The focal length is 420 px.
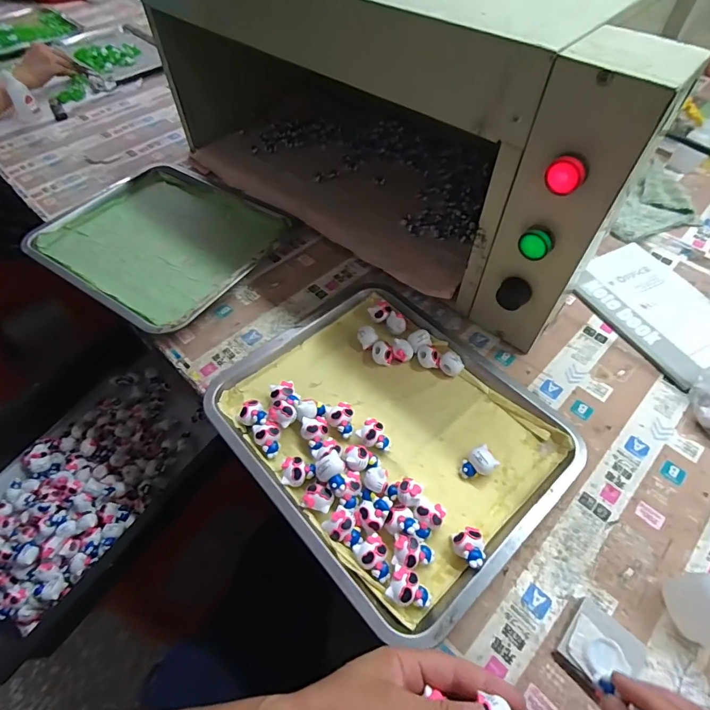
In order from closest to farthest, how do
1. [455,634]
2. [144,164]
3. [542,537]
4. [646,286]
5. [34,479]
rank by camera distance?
1. [455,634]
2. [542,537]
3. [646,286]
4. [34,479]
5. [144,164]

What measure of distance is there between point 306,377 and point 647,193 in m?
0.578

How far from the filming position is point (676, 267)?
564 millimetres

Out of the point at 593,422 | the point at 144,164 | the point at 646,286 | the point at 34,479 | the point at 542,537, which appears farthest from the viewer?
the point at 144,164

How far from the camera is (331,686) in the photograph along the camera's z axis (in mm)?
254

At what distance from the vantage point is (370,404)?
0.439 m

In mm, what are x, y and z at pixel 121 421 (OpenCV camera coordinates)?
(-371, 105, 669)

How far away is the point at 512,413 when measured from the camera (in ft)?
1.413

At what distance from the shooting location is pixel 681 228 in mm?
606

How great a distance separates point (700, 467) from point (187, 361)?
0.536 meters

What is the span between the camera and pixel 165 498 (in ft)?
1.783

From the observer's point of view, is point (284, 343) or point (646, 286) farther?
point (646, 286)

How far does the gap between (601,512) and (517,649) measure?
143 millimetres

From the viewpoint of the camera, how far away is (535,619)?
1.087 feet

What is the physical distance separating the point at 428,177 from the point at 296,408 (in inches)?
17.46

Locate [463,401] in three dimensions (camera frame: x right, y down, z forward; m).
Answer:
(0.114, 0.049, 0.441)

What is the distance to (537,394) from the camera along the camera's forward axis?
44.9 centimetres

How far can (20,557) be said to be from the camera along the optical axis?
1.778ft

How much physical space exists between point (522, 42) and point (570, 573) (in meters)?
0.415

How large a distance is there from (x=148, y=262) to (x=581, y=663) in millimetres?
614

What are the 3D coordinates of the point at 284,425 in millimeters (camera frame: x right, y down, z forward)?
(-68, 68, 402)

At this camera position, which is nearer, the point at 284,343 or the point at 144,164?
the point at 284,343

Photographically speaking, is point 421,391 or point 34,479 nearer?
point 421,391
